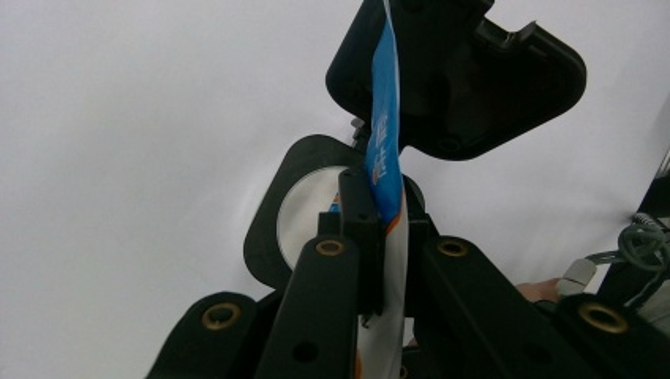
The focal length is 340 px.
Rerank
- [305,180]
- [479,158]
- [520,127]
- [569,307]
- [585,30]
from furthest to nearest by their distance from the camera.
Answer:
1. [585,30]
2. [479,158]
3. [305,180]
4. [520,127]
5. [569,307]

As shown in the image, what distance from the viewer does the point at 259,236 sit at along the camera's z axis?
151mm

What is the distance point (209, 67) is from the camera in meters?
0.228

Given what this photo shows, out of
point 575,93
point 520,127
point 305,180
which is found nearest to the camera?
point 575,93

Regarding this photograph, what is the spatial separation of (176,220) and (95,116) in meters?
0.082

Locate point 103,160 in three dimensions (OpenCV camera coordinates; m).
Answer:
(-0.145, -0.018, 0.213)

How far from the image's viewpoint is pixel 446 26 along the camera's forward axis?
0.100 meters

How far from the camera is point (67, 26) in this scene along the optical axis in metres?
0.212

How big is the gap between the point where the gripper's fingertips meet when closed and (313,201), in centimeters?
5.2

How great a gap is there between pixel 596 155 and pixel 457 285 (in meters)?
0.304

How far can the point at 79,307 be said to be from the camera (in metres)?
0.207

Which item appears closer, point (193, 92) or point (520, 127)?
point (520, 127)

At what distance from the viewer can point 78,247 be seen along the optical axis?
20.8cm

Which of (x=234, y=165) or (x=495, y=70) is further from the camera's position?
(x=234, y=165)

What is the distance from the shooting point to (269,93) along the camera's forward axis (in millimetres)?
236

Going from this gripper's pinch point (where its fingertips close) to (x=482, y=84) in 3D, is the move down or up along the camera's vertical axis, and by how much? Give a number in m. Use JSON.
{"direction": "up", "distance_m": 0.037}

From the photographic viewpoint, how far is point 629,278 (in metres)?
0.298

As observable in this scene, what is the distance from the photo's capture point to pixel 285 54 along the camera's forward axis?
23.9 cm

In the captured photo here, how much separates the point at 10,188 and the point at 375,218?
234 millimetres

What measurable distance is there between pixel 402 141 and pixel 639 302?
0.309 metres

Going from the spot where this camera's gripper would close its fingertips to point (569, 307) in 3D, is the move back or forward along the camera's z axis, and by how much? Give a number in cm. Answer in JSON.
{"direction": "back", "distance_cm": 4.9}

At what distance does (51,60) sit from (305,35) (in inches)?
6.30

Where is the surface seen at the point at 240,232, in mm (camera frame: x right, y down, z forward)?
(-63, 29, 228)

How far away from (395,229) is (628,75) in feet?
1.122

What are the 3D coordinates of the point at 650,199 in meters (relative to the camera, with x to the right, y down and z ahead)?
(0.283, 0.009, 0.306)

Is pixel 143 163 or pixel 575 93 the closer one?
pixel 575 93

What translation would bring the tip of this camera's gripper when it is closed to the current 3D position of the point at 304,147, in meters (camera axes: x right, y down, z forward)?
(-0.024, -0.021, 0.046)
